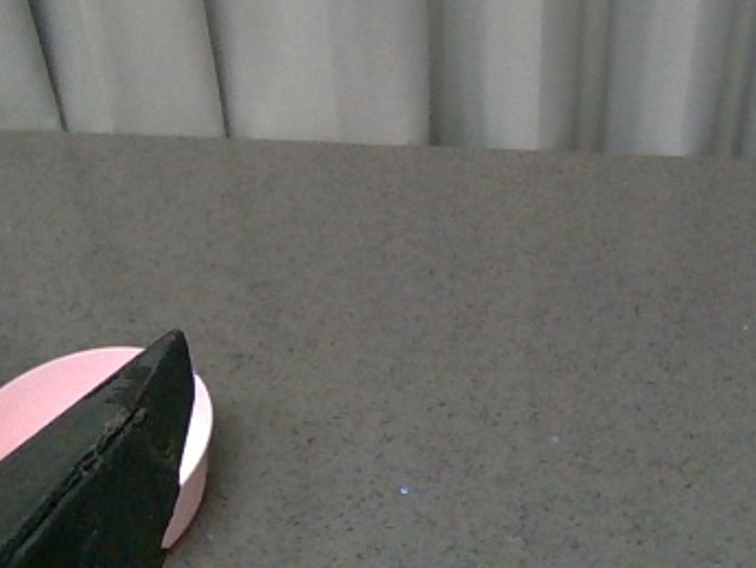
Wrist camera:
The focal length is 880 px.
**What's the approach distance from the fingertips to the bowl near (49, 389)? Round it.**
The remaining forward travel before the fingers are even with the bowl near (49, 389) is 10 in.

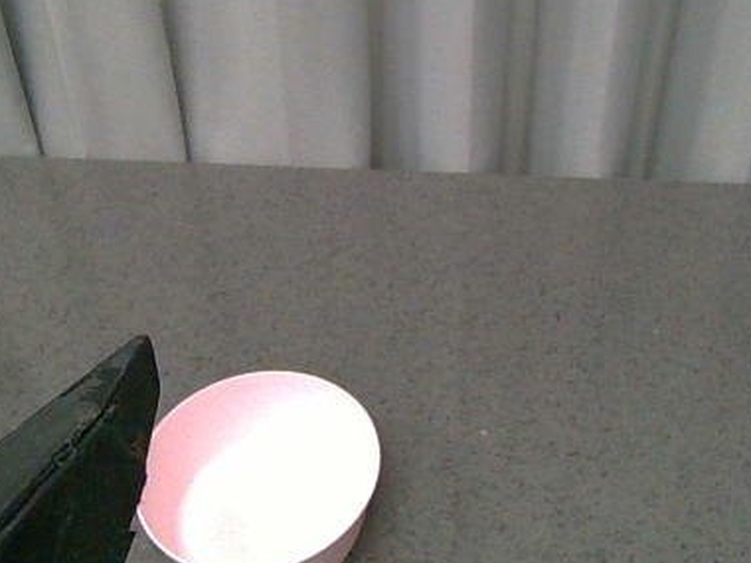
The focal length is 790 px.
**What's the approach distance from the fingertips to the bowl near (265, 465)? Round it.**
The remaining forward travel before the fingers are even with the bowl near (265, 465) is 9 in.

